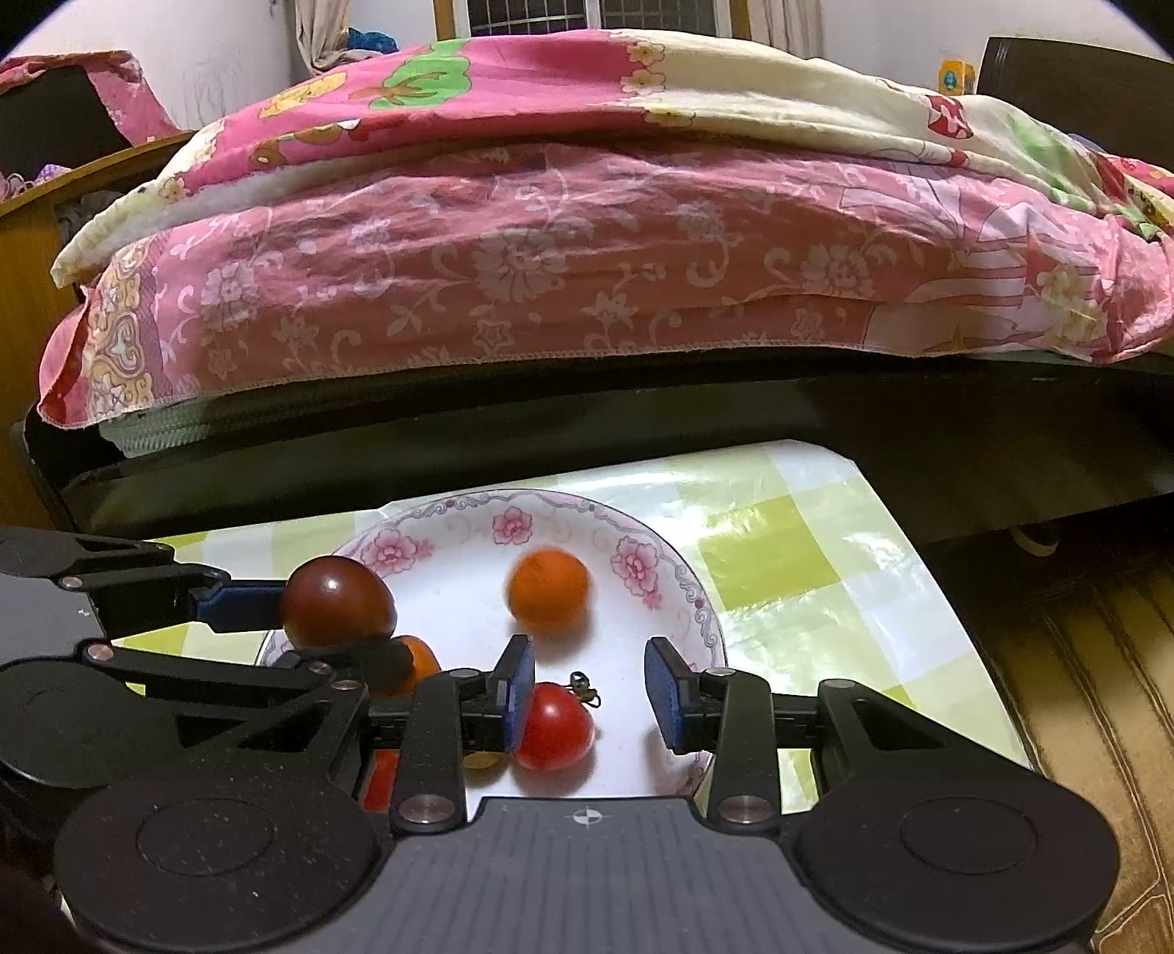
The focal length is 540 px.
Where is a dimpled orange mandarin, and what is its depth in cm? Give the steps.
Position in the image: (548, 588)
Opposite edges: (518, 562), (580, 620)
Size in the image = sqrt((580 - 518)**2 + (620 - 562)**2) = 85 px
Actual size ~ 3.3 cm
Depth = focal length * actual size / size in the image = 540 * 3.3 / 85 = 21.0 cm
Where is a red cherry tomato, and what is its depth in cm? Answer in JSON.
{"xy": [560, 730], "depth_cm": 16.1}
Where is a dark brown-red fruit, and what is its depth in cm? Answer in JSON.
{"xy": [332, 601], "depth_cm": 16.2}
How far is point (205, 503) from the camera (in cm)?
28.2
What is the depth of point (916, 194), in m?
0.22
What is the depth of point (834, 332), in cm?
25.4
